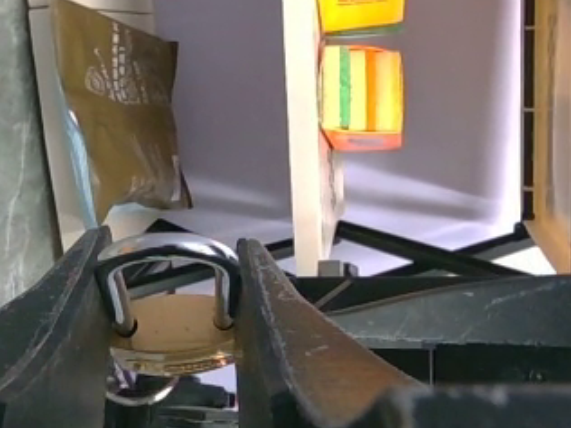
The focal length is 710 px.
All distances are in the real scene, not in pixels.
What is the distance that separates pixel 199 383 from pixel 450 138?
1.271 feet

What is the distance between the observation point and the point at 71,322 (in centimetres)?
9.5

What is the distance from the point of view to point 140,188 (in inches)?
24.64

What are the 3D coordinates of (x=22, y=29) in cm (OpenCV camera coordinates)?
(-21.2, -14.9, 54.5)

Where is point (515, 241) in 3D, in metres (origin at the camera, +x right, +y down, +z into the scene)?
(0.228, 0.026, 0.738)

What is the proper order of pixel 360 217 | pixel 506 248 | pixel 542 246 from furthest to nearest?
pixel 360 217
pixel 506 248
pixel 542 246

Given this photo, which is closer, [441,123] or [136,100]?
[136,100]

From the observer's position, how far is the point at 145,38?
710 millimetres

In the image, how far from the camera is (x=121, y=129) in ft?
2.005

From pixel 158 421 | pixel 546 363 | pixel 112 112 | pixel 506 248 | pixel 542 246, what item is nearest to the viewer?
pixel 546 363

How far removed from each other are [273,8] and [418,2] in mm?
151

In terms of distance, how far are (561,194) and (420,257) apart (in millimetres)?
150

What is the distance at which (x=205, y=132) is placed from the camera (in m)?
0.813

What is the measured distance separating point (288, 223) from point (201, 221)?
0.341ft

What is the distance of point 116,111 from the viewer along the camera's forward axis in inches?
23.87

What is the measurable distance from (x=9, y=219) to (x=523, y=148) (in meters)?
0.504

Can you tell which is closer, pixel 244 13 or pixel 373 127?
pixel 373 127

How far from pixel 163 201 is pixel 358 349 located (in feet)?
2.073

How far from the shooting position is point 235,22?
0.768 m

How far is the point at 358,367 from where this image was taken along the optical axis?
0.276ft

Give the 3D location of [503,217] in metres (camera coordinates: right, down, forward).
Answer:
(0.233, 0.002, 0.794)

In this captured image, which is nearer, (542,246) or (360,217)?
(542,246)

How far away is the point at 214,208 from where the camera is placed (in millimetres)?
835
